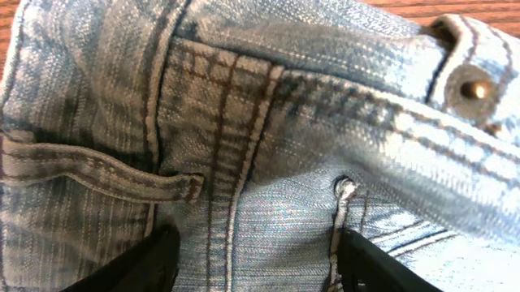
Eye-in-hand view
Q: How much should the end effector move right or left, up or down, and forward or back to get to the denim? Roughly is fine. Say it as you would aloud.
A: Zero centimetres left, four centimetres up, one centimetre forward.
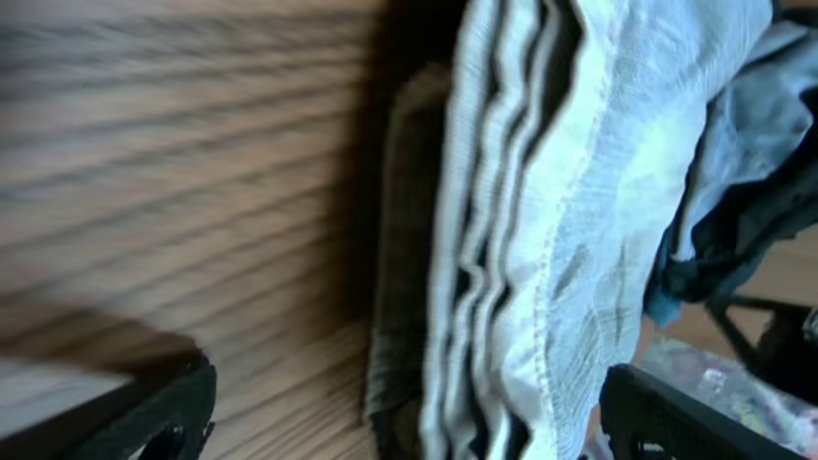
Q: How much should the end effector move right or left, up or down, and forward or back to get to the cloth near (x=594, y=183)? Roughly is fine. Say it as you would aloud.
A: Seven centimetres right, two centimetres up, seven centimetres forward.
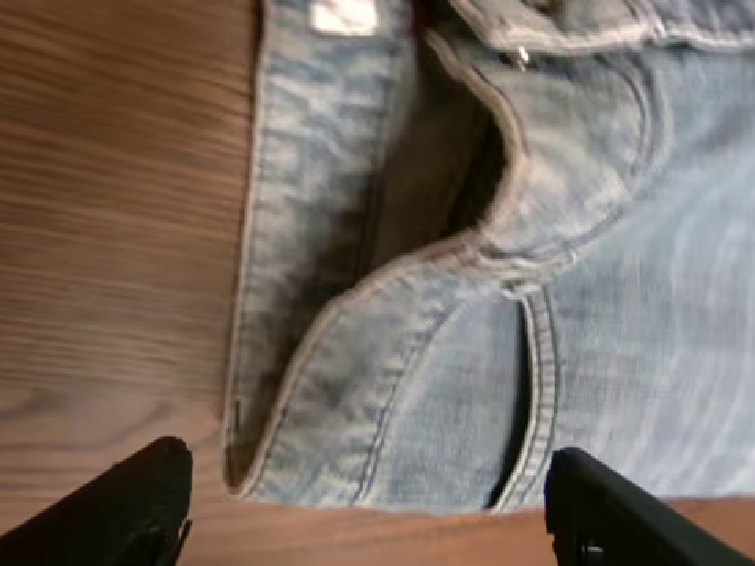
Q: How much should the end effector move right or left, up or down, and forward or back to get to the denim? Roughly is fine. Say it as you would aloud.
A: Four centimetres right, three centimetres up, ten centimetres forward.
